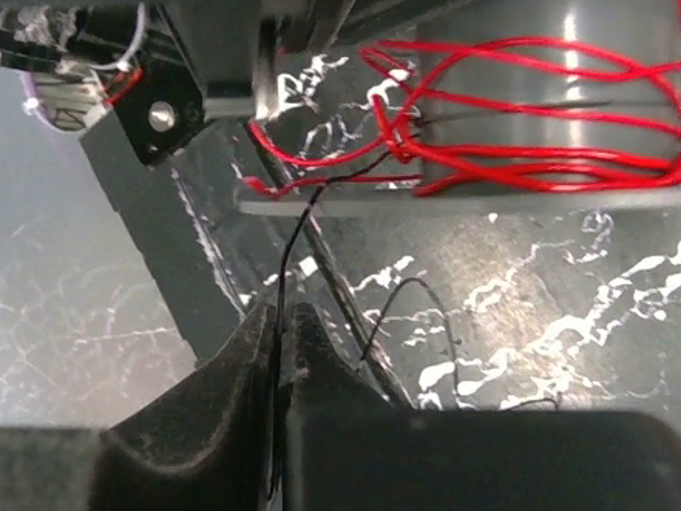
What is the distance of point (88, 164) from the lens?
48.9 cm

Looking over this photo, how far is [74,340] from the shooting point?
20.08 inches

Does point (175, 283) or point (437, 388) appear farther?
point (175, 283)

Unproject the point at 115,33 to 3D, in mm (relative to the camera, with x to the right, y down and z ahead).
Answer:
(-148, -146, 429)

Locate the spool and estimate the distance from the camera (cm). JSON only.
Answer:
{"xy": [570, 14], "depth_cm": 16.7}

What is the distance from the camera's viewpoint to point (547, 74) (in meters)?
0.173

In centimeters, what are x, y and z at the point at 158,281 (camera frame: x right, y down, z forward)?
(-13.0, 1.8, 47.2)

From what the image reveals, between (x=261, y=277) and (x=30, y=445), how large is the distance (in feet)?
1.338

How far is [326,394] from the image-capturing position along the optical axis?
90mm

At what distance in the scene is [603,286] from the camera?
1.166ft

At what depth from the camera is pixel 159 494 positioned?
0.045 m

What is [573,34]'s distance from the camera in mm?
169

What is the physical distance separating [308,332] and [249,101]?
0.047 m

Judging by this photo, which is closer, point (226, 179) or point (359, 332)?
point (359, 332)

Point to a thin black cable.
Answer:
(294, 238)

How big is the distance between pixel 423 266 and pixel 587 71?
230 mm

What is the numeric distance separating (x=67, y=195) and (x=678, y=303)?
0.415 meters

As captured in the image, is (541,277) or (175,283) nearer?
(541,277)

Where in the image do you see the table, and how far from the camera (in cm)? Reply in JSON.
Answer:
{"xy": [408, 311], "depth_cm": 40.0}

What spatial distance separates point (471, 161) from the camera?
18.6 centimetres
